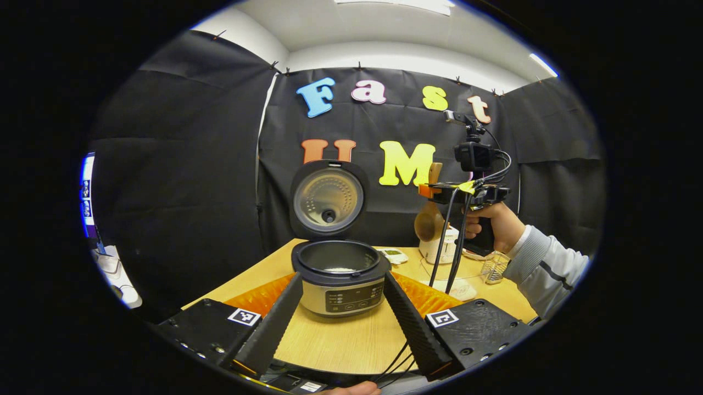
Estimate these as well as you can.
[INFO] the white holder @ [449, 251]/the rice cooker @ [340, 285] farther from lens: the white holder
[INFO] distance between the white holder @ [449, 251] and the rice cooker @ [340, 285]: 506 mm
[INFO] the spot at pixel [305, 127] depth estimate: 962 mm
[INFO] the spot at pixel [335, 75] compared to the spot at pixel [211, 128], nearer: the spot at pixel [211, 128]
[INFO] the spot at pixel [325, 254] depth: 471 mm
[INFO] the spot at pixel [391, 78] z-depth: 905 mm
